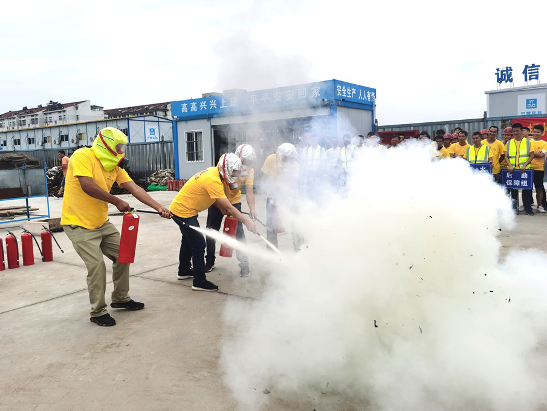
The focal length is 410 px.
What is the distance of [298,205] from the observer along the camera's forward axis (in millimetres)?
4034

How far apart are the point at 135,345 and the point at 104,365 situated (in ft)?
1.03

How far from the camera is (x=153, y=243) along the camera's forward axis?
22.5 ft

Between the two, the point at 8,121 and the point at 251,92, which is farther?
the point at 8,121

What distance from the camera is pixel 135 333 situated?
338cm

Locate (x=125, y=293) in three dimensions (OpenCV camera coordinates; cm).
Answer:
(-139, 82, 388)

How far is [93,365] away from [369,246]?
2.07 meters

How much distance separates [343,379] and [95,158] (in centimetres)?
274

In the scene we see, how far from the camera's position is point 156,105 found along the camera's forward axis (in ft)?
168

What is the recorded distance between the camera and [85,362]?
292 centimetres

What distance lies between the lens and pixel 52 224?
26.8ft

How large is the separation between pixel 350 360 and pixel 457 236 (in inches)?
38.7

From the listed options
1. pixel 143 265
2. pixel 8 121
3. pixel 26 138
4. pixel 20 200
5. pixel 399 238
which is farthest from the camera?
pixel 8 121

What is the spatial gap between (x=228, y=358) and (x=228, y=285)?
167 centimetres

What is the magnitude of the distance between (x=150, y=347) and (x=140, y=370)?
337mm

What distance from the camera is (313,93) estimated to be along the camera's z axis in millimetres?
9680

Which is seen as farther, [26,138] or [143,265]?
[26,138]

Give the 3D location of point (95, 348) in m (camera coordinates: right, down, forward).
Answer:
(-1.35, 1.09, 3.13)

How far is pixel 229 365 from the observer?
2.72 m

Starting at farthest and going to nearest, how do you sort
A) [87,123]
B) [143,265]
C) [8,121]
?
[8,121] → [87,123] → [143,265]

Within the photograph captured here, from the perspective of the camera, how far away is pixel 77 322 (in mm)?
3651

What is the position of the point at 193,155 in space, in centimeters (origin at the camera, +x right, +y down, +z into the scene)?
(-306, -193, 1574)
